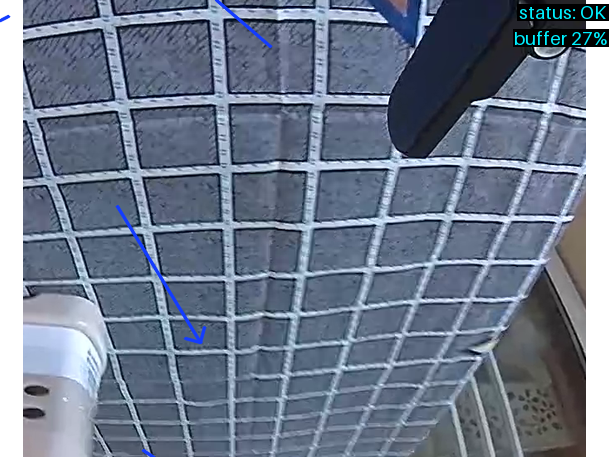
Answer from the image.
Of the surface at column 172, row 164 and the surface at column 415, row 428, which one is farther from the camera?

That would be the surface at column 415, row 428.

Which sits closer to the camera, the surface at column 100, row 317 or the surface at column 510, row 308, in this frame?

It looks like the surface at column 100, row 317 is nearer.

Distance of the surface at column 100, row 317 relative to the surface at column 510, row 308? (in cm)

Estimated: 29.8 centimeters.

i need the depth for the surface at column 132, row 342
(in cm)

33.3 centimeters or so.

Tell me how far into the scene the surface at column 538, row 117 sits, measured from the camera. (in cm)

It's about 25.3 centimeters away.

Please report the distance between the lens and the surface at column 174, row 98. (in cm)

That's 21.5 centimeters.

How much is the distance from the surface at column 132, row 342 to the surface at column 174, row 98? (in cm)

Just about 19.1 centimeters.

